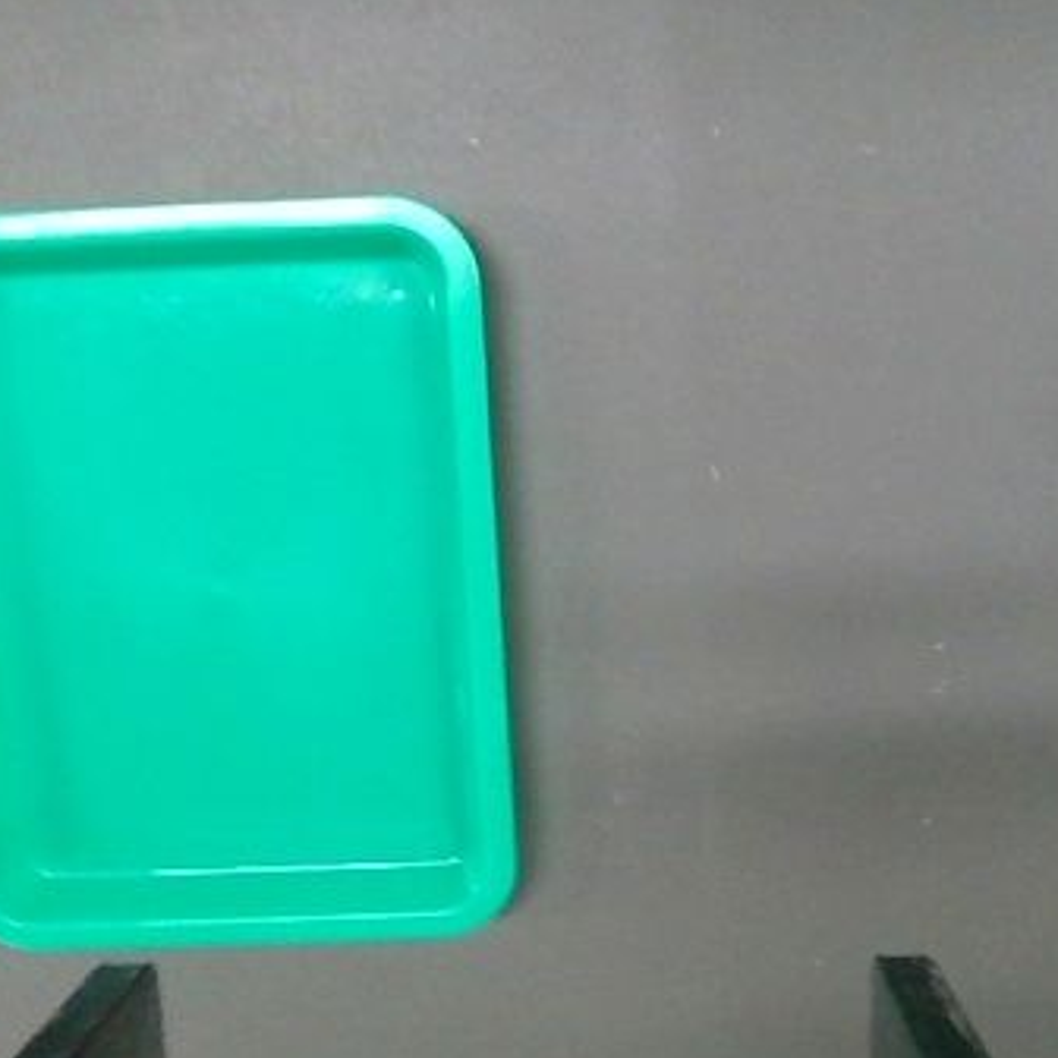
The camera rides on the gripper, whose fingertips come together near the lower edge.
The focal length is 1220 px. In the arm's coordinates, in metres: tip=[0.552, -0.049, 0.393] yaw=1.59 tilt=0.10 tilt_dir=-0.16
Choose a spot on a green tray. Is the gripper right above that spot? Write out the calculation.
Green tray: pixel (181, 439)
Spot straight below the gripper: (591, 553)
Error right in the image ~ -0.182 m
Error up in the image ~ 0.056 m
Image right, in the arm's axes = (cos(yaw), sin(yaw)) = (cos(1.59), sin(1.59)) = (-0.019, 1.000)
Image up, in the arm's axes = (-sin(yaw), cos(yaw)) = (-1.000, -0.019)
Move = error right * image right + error up * image up = -0.182 * (-0.019, 1.000) + 0.056 * (-1.000, -0.019) = (-0.053, -0.183) m
New position = tip + move = (0.552, -0.049) + (-0.053, -0.183) = (0.499, -0.232) m
Length of the move = sqrt((-0.053)**2 + (-0.183)**2) = 0.191 m
Lined up (within 0.02 m)? 0.191 >= 0.02, so no
